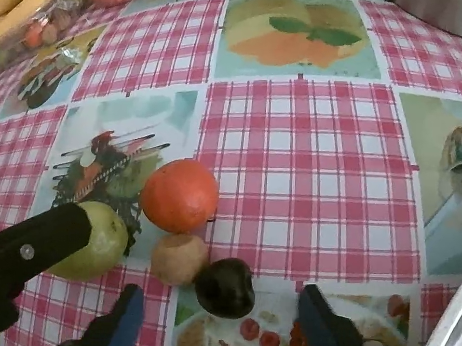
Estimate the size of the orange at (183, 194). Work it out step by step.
True size: about 3.6 cm
Opposite edges: (148, 218), (212, 175)
Apparent size = sqrt((212 - 148)^2 + (218 - 175)^2) = 77 px
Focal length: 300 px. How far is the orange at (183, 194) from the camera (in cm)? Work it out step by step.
Distance = focal length * true size / apparent size = 300 * 3.6 / 77 = 14.0 cm
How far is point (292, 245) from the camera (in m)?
0.14
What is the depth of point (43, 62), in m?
0.26
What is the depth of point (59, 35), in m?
0.28
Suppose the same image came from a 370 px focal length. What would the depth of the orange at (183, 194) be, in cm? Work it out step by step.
Distance = focal length * true size / apparent size = 370 * 3.6 / 77 = 17.3 cm
